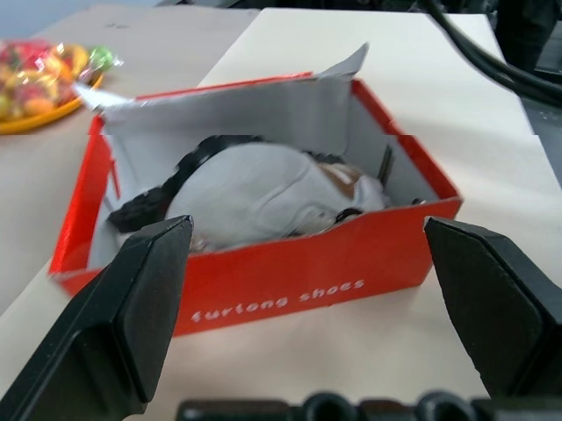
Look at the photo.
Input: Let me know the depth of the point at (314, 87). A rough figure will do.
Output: 10 in
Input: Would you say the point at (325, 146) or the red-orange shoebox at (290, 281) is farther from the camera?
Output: The point at (325, 146)
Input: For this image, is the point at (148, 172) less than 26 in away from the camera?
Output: Yes
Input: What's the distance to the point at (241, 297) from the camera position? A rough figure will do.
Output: 7 in
